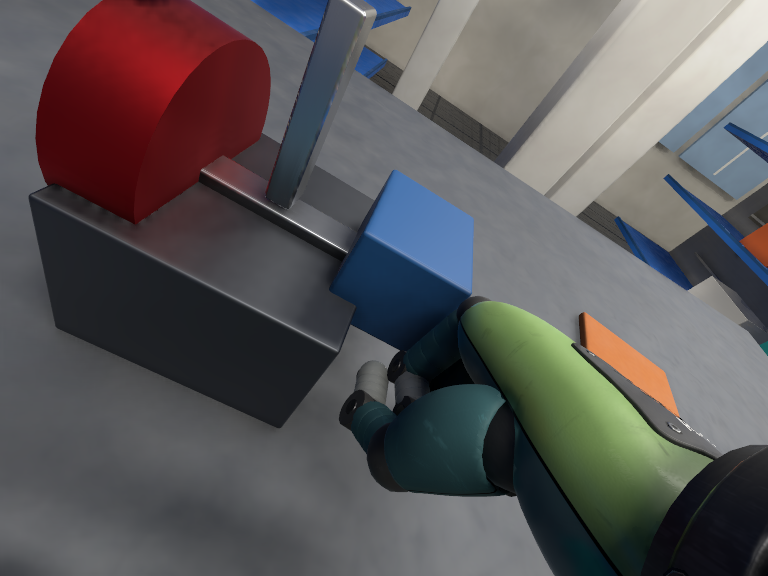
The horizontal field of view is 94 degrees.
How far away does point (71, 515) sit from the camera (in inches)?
5.85

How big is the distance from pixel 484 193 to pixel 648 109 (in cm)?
229.3

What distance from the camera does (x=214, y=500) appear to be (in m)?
0.174

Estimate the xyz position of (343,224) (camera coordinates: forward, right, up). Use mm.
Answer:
(200, -23, 35)

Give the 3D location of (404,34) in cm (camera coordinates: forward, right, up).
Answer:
(402.5, 23.0, 284.3)

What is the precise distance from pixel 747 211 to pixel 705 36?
1557 millimetres

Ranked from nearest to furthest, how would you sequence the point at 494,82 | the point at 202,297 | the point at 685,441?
the point at 685,441 < the point at 202,297 < the point at 494,82

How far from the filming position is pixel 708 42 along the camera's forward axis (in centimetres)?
192.9

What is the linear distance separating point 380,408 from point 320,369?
35 millimetres

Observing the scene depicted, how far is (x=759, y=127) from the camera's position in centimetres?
384.2

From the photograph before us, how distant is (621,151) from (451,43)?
1.524 m

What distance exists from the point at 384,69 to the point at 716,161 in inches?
154.53

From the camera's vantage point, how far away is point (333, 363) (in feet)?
0.840

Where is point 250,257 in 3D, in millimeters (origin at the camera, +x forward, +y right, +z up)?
(162, -60, 14)

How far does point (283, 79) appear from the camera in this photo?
519 millimetres

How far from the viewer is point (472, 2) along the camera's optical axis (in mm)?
2635

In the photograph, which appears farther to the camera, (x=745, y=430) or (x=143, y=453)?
(x=745, y=430)

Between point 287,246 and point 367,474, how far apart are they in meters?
0.145

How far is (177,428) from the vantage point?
0.609 feet

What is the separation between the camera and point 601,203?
4.753 meters

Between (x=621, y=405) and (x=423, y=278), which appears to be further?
(x=423, y=278)

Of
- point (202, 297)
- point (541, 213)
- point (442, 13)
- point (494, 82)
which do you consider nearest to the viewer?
point (202, 297)

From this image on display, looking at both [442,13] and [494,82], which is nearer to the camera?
[442,13]
